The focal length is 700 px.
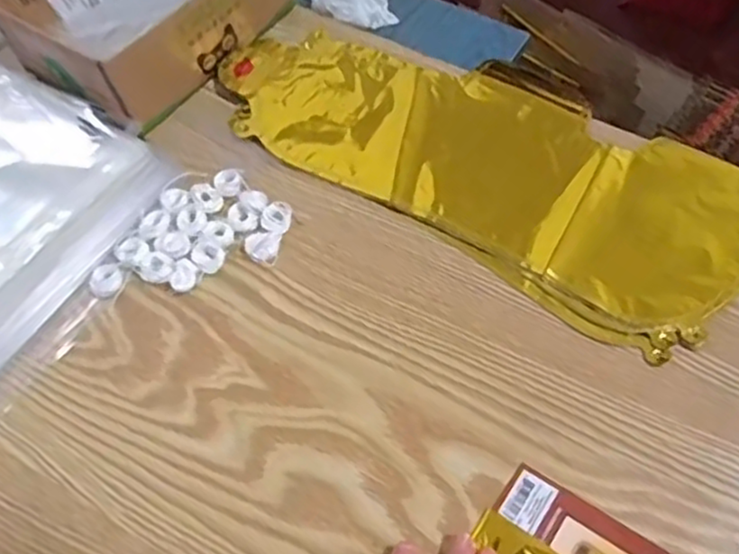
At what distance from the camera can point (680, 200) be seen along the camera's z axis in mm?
472

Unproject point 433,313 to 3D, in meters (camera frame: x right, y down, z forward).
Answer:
(0.041, 0.024, 0.447)

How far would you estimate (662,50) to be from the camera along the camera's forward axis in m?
2.026

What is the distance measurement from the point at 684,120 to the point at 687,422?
57.1 cm

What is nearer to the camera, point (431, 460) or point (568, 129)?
point (431, 460)

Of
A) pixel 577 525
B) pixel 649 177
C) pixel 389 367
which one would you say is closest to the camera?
pixel 577 525

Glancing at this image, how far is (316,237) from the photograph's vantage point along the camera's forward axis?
1.592ft

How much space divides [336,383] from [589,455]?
0.154 meters

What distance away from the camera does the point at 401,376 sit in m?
0.424

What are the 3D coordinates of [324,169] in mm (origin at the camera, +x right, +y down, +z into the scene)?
(-31, -76, 509)

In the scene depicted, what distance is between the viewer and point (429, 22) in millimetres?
609

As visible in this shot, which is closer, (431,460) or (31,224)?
(431,460)

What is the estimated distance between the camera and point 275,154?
1.715 feet

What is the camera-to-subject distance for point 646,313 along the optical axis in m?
0.432

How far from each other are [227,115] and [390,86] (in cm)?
12.4

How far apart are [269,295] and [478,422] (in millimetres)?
159

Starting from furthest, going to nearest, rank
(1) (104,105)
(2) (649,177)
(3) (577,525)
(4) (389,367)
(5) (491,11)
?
(5) (491,11)
(1) (104,105)
(2) (649,177)
(4) (389,367)
(3) (577,525)

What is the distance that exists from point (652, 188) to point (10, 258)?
43.2 centimetres

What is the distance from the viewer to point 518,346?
429 mm

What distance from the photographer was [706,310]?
43.0 cm

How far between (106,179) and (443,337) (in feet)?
0.847

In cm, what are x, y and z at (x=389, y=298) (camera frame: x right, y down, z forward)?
(1.4, 1.4, 45.6)
